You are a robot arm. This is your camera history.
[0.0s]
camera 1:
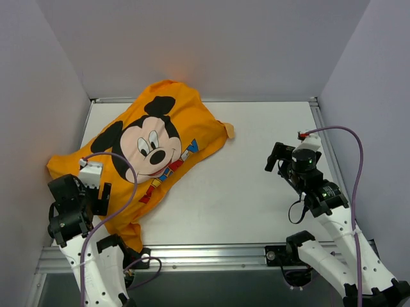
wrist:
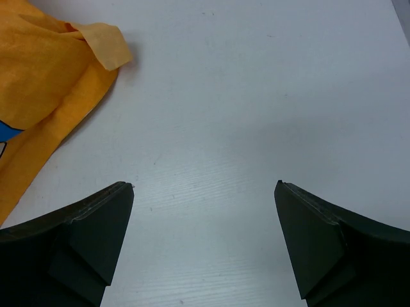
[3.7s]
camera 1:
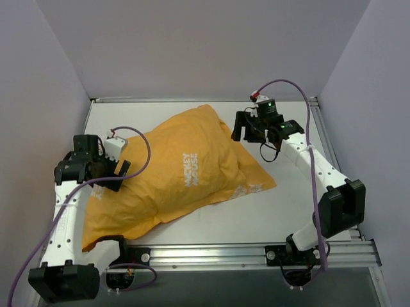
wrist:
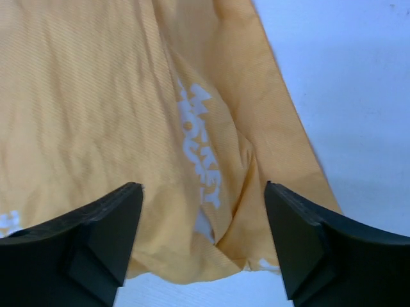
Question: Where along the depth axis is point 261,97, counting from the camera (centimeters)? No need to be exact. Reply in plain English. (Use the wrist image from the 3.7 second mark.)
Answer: That's 29 cm.

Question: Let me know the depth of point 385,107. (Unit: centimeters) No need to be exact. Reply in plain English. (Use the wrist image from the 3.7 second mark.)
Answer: It's about 25 cm away.

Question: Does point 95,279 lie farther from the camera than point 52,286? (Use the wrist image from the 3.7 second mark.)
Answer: Yes.

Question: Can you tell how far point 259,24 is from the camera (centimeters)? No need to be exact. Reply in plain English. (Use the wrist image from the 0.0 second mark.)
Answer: Somewhere near 37 cm.

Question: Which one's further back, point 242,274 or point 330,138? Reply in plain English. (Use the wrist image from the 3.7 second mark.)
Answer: Farther: point 242,274

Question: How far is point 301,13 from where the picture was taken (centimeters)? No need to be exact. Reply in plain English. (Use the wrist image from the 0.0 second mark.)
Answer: That's 36 cm.

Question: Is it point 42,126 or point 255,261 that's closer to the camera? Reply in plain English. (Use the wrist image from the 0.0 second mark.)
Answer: Closer: point 255,261

